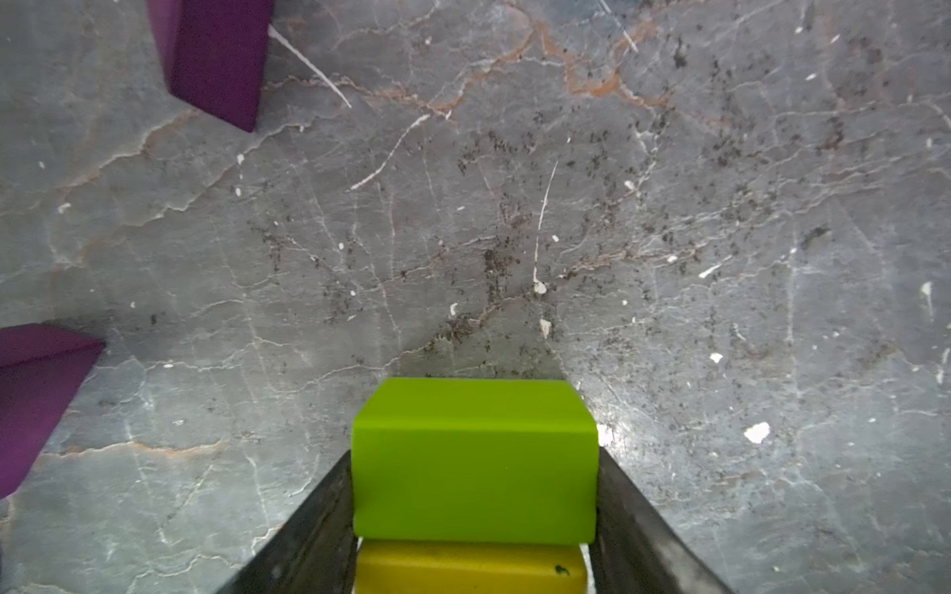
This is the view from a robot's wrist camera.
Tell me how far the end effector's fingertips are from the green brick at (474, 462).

2.0 cm.

